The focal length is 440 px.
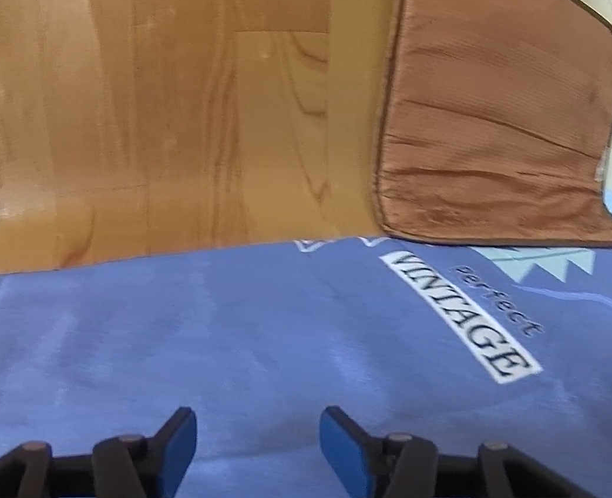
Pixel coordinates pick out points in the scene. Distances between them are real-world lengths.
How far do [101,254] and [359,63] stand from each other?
0.990ft

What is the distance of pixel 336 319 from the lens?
10.77 inches

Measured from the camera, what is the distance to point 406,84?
1.333 feet

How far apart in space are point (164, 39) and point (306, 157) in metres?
0.180

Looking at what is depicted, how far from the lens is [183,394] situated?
20.5 centimetres

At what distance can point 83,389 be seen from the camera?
0.201 metres

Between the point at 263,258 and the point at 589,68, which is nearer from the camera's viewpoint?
the point at 263,258

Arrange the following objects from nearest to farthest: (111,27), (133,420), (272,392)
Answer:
1. (133,420)
2. (272,392)
3. (111,27)

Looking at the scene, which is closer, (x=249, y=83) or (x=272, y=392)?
(x=272, y=392)

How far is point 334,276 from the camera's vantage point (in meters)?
0.331

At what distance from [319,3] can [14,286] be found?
36.8cm

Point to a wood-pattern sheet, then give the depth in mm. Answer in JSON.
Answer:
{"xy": [67, 88], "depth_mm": 341}

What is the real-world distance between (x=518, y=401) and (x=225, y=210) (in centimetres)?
30.3

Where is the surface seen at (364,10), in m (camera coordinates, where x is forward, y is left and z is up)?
(0.378, -0.060, 0.233)

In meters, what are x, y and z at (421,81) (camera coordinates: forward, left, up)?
(0.407, -0.117, 0.170)

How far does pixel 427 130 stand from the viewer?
43.1cm

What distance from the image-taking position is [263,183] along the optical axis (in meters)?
0.424

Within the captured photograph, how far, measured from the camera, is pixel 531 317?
27.5 cm
